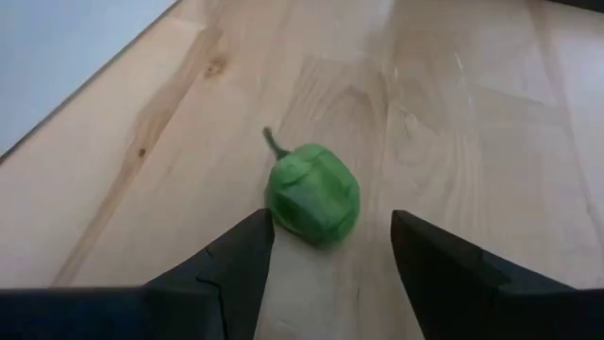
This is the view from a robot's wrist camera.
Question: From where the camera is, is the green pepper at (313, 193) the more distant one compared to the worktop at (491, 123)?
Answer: No

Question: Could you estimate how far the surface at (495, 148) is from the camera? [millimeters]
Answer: 146 millimeters

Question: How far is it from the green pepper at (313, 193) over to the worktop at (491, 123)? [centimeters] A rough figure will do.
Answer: 11 centimeters

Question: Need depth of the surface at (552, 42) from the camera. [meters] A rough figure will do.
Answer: 0.20 meters

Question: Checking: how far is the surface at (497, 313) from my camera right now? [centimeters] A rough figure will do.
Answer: 6 centimeters

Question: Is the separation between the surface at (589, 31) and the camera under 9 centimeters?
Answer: No

